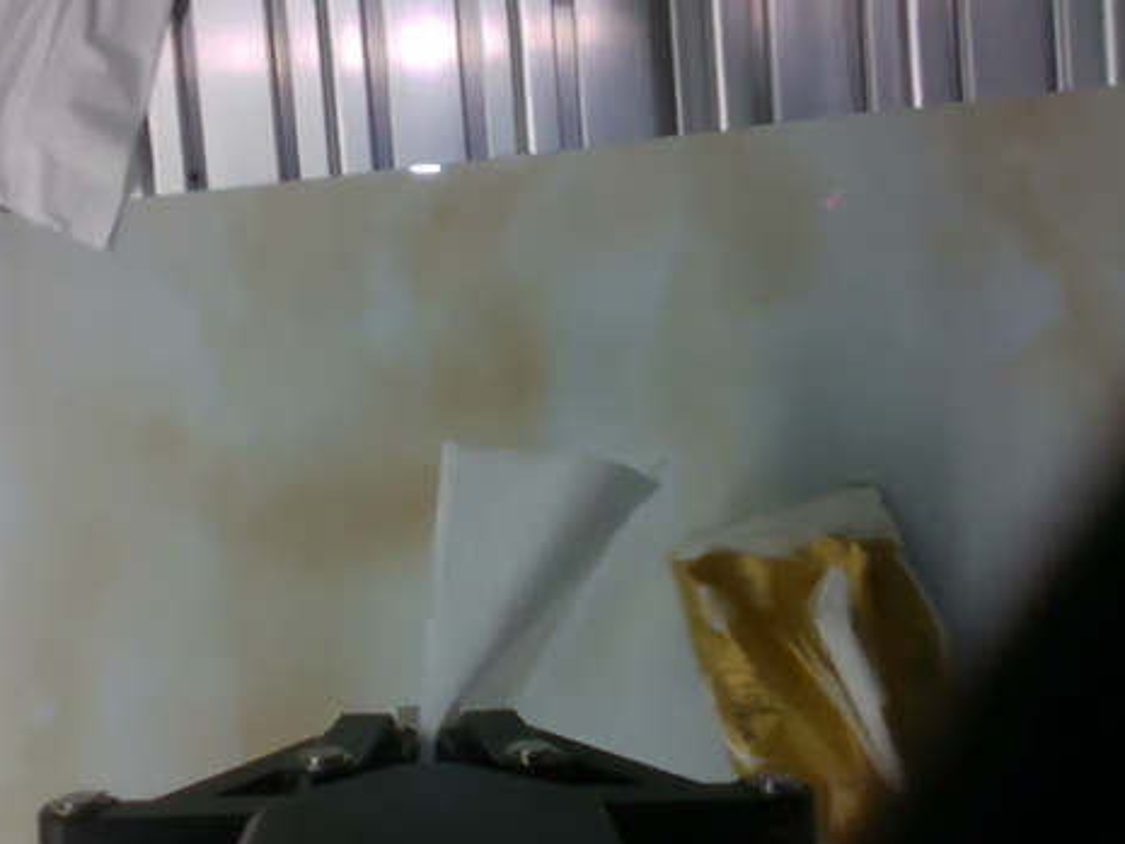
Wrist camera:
camera range to the white napkin at pixel (x=30, y=71) - 45.0 cm
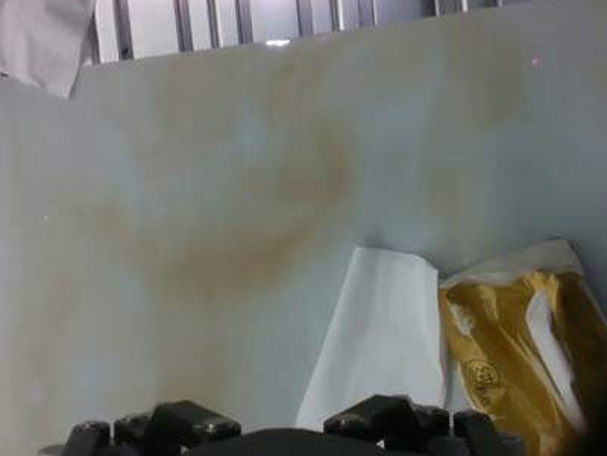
camera range to the shiny gold wrinkled packet - 38.9 cm
